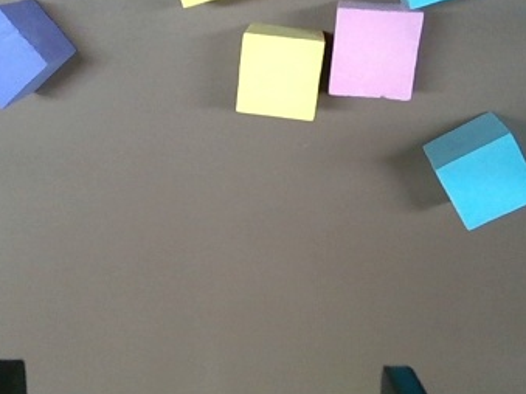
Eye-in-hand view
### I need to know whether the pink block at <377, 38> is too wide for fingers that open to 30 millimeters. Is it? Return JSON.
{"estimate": true}

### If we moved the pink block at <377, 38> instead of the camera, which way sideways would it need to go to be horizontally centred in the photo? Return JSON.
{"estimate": "left"}

